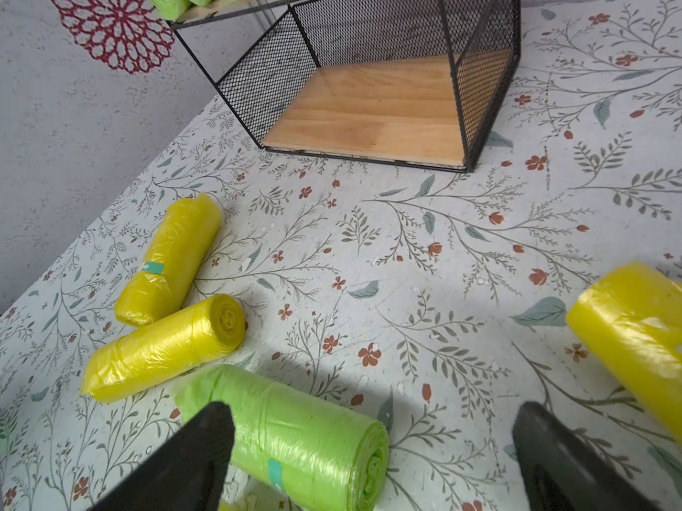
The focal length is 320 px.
nearer the camera, the point at 477,439 or the point at 446,286: point at 477,439
depth of the point at 211,226 (millimeters): 385
depth at the point at 156,109 (millimeters): 667
the point at 410,483 depth (from camera) (millimeters): 191
the point at 188,254 camera distance (millimeters): 360
range to the point at 65,222 (millimeters): 632
the point at 65,222 / the point at 211,226 distance (millimeters): 428
